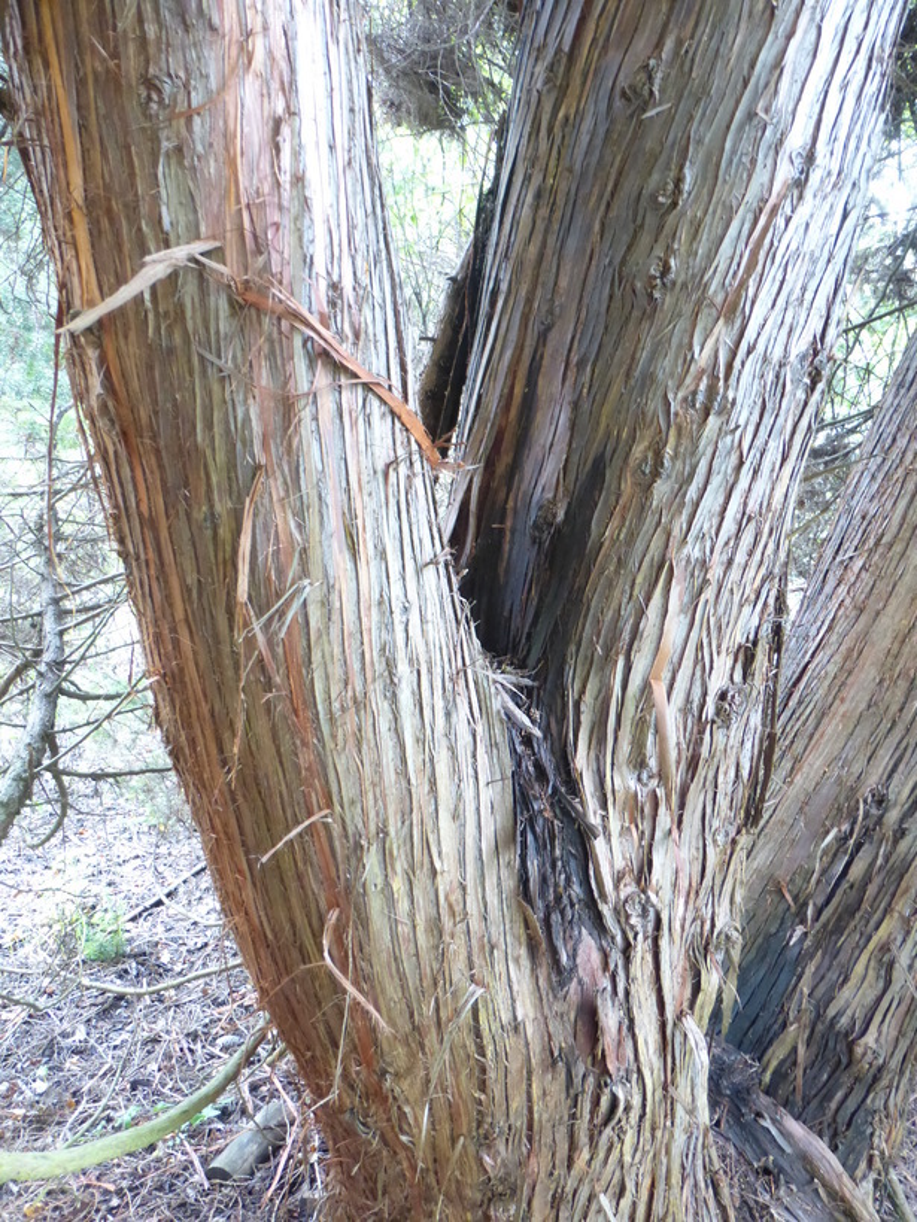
The distance between the lens and the peeling bark strip at (264, 304) is 74.4 cm.
Taking depth into account, the spot at pixel (731, 350) and the peeling bark strip at (264, 304) are 41.3 cm apart.
Looking at the spot at pixel (291, 103) and the spot at pixel (449, 951), what sits nearer the lens is the spot at pixel (291, 103).
The spot at pixel (634, 774) is at a depth of 92.7 cm.
In camera coordinates, the spot at pixel (731, 350) has a depth of 84.7 cm.
